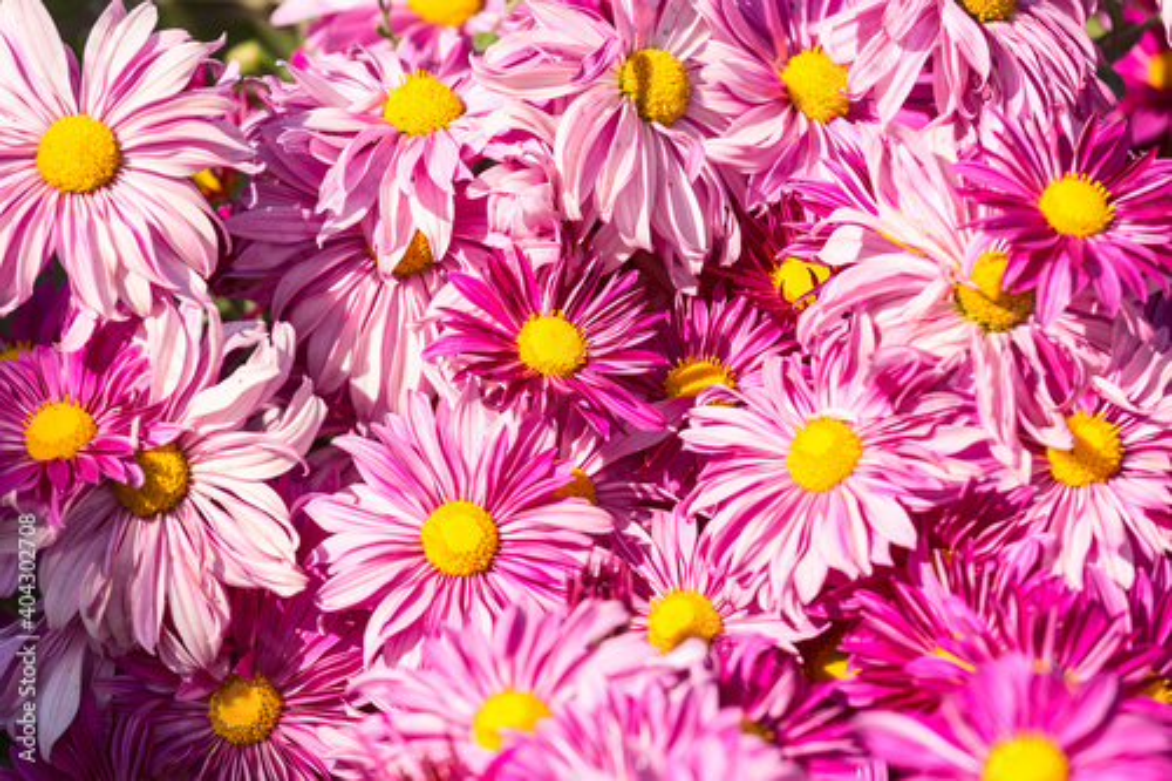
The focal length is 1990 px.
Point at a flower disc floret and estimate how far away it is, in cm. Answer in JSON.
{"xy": [992, 296], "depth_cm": 38.4}
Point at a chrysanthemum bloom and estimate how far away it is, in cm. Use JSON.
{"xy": [191, 496], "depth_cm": 40.2}
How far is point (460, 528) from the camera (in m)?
0.40
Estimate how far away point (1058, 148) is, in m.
0.39
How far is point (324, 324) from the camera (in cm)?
42.6
